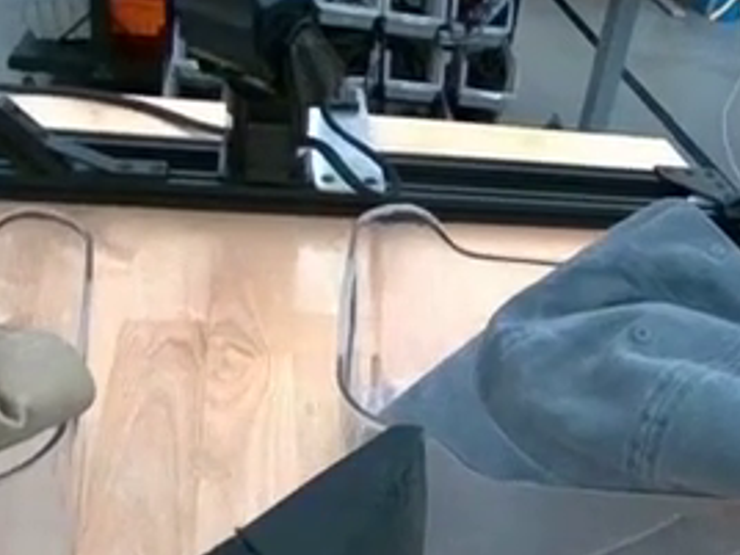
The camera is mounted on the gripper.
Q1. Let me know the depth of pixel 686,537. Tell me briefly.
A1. The depth of pixel 686,537 is 34.7 cm.

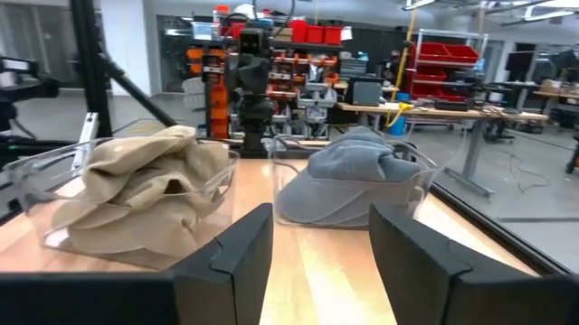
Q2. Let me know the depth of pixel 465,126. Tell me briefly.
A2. The depth of pixel 465,126 is 284.5 cm.

